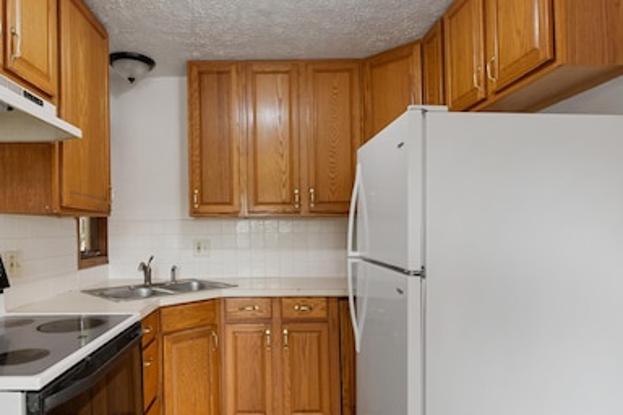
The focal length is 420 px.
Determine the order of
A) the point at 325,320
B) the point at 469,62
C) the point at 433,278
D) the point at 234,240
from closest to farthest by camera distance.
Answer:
the point at 433,278, the point at 469,62, the point at 325,320, the point at 234,240

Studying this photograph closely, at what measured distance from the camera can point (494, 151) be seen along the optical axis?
1431 millimetres

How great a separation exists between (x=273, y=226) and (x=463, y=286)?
1.76 meters

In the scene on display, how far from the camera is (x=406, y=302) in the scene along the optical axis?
1.40 m

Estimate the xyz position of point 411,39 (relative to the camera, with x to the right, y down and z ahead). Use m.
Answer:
(0.54, -0.95, 2.59)

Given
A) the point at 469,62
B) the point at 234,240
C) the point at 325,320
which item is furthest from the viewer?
the point at 234,240

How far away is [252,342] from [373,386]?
0.88 m

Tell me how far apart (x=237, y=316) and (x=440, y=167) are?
1.50 m

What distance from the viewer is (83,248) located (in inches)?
100

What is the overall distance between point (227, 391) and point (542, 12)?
2.26 meters

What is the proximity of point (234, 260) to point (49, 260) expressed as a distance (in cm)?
122

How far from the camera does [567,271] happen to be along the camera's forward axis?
1.47 m

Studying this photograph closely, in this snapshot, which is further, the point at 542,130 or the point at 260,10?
the point at 260,10

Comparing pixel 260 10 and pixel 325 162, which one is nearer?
pixel 260 10

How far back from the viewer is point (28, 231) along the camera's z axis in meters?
1.86

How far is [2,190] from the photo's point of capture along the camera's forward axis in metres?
1.62

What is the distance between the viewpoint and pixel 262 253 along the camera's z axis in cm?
297

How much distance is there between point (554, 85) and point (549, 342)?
3.12 feet

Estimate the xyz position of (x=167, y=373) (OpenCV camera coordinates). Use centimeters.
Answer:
(-75, 87, 208)

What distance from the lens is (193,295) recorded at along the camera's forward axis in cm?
221

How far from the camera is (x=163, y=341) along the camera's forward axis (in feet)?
6.72

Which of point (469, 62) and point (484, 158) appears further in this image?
point (469, 62)

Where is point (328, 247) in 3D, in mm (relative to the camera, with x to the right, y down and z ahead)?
(95, 288, 3029)
